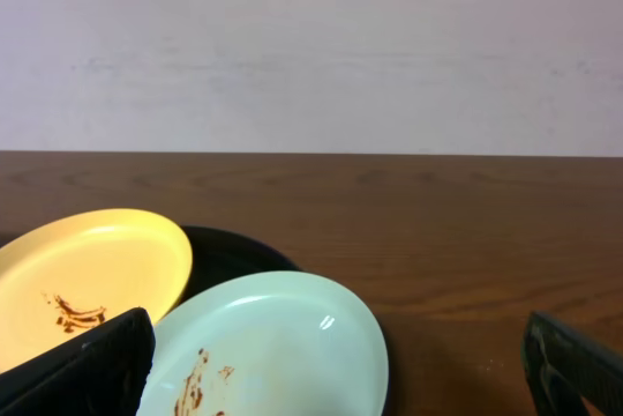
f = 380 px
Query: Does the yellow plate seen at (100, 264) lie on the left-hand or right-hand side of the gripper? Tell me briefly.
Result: With the gripper as reference, the yellow plate seen at (100, 264) sits to the left.
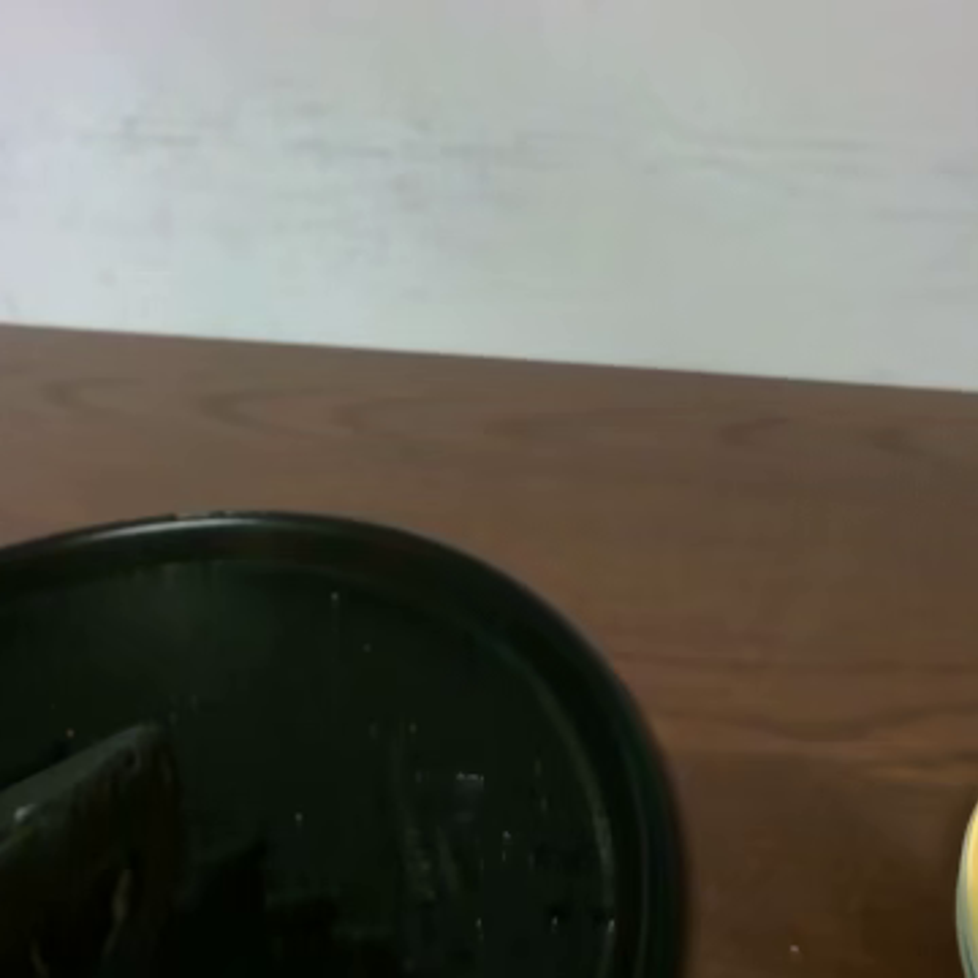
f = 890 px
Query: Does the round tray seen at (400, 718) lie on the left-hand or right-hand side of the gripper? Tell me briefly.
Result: With the gripper as reference, the round tray seen at (400, 718) sits to the left.
